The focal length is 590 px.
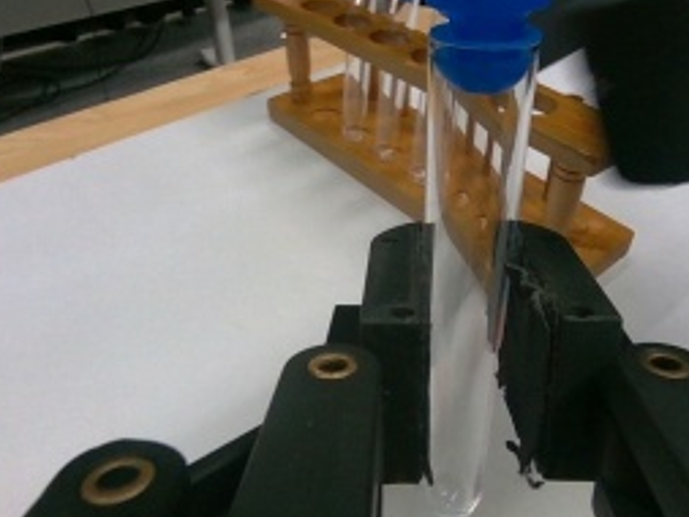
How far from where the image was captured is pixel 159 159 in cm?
38.1

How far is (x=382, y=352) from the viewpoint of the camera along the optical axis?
7.6cm

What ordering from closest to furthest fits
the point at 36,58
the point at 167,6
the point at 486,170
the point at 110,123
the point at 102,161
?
the point at 486,170, the point at 102,161, the point at 110,123, the point at 36,58, the point at 167,6

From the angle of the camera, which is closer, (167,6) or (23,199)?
(23,199)

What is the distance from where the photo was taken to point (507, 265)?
0.261 ft

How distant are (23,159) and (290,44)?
0.664 ft

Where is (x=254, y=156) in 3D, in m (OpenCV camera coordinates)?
(-0.055, -0.064, 0.379)

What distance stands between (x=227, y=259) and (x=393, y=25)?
0.150 m

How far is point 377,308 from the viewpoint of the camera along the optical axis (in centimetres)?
7.7

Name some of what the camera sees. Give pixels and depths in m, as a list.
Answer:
- test tube (467, 265): 0.076 m

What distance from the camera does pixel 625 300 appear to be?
27.2 centimetres

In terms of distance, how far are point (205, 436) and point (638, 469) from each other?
195 mm

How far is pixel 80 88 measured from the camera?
5.994ft

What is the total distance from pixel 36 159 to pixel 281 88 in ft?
0.574

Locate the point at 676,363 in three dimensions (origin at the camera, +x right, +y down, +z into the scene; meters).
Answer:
(0.040, 0.013, 0.068)

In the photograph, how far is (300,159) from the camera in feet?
1.233

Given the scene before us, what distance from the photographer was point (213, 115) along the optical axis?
42.0 cm

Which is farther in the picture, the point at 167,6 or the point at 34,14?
the point at 167,6
